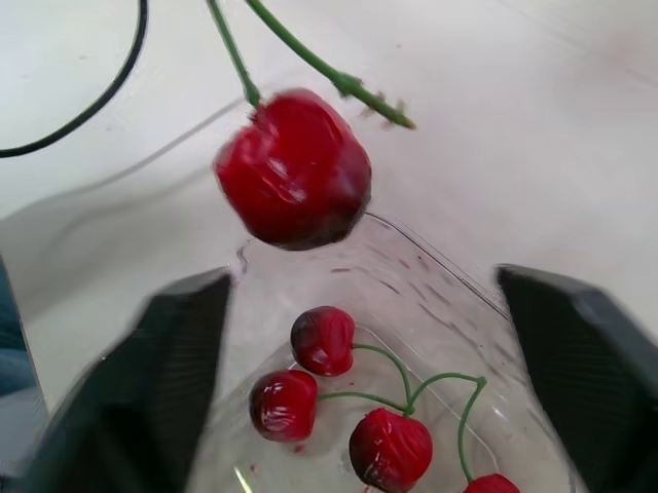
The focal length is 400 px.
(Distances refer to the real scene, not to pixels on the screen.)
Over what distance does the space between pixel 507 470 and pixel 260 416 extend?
10.3 cm

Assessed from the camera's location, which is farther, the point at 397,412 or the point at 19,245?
the point at 19,245

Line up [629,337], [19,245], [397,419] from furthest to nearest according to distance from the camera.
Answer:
[19,245] → [397,419] → [629,337]

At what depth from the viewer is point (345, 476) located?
175mm

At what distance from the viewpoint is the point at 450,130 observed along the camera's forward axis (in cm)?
24.5

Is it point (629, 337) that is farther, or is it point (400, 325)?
point (400, 325)

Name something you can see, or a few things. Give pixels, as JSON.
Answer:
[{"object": "forked green stem", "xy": [309, 57]}]

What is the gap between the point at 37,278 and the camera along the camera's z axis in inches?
10.04

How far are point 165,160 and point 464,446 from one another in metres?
0.25

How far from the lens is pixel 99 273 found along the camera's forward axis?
247mm

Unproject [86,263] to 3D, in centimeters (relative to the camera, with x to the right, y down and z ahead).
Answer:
(-15.1, 1.0, 25.3)

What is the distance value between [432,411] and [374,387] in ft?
0.09

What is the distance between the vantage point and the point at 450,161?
235 mm

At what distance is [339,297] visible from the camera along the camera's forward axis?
0.21 metres

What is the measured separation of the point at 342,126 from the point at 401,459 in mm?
127

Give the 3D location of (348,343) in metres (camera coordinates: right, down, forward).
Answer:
(0.008, 0.044, 0.184)

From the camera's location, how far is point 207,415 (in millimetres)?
83

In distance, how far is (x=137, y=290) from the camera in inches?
9.28
